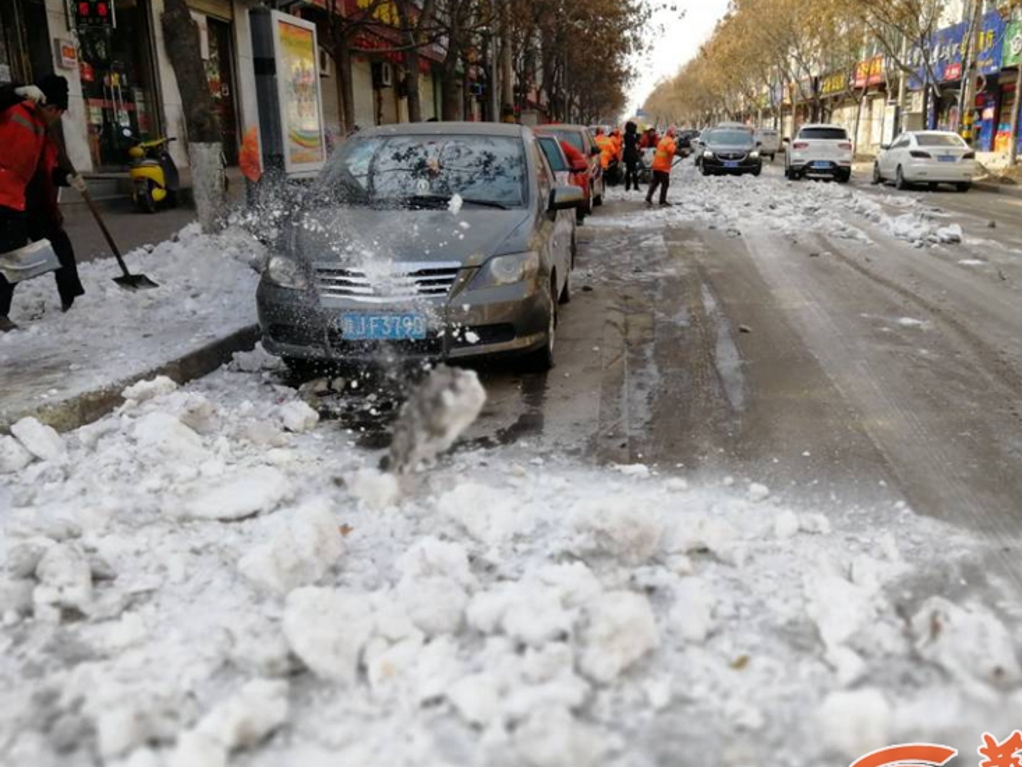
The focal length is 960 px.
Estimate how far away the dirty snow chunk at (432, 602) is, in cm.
295.9
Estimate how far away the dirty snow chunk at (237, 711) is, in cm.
247.3
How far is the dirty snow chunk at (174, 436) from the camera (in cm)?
448.0
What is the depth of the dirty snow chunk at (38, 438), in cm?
454.7
